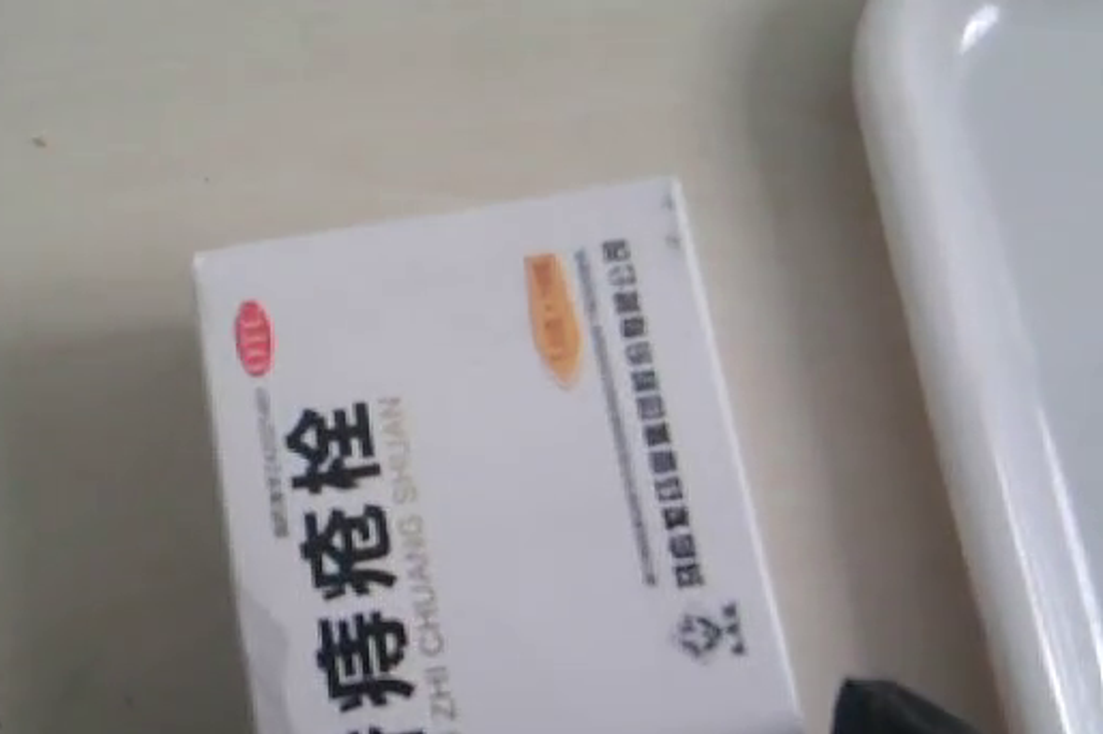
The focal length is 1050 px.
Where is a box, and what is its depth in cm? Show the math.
Location: (460, 494)
Opposite edges: (247, 676), (771, 598)
Size in the image = sqrt((771 - 247)**2 + (676 - 598)**2) = 530 px
Actual size ~ 5.5 cm
Distance from the camera = focal length * actual size / size in the image = 1050 * 5.5 / 530 = 10.9 cm
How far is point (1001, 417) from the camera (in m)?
0.159
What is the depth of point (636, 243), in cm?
11.6
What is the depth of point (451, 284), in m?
0.116
